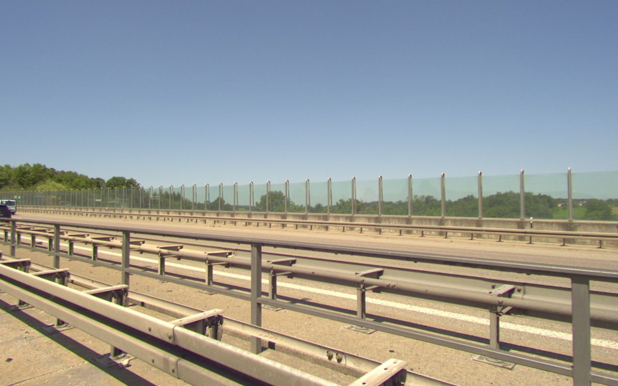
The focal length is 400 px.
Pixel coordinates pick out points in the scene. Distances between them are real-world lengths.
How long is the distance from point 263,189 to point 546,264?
23.0 meters

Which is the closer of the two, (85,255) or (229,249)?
(85,255)

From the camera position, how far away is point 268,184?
105 ft

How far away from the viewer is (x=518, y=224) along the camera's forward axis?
68.8 feet

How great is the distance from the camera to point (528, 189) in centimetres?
2092

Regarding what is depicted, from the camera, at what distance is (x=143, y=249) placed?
23.3 feet

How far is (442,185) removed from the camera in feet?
76.6

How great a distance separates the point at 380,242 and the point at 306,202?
33.3 ft

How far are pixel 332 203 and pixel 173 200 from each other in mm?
19869

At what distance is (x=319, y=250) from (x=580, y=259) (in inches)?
348

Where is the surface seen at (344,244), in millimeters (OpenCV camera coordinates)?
(1542, 2243, 18026)

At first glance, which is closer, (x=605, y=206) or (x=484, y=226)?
(x=605, y=206)

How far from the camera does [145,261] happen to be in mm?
10284

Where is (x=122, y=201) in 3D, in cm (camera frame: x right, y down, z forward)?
(-2213, 100, 4678)

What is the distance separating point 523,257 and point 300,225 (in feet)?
52.6

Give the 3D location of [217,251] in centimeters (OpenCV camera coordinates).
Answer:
(-320, 195, 1385)

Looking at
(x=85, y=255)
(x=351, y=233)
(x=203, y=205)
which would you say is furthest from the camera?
(x=203, y=205)

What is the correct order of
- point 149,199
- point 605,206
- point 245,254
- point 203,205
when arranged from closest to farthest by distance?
point 245,254, point 605,206, point 203,205, point 149,199

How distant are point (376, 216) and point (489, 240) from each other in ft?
22.6

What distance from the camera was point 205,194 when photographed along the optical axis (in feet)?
121

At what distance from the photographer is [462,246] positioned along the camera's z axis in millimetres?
19124

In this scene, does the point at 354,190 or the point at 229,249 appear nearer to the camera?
the point at 229,249

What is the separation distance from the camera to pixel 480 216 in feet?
73.1
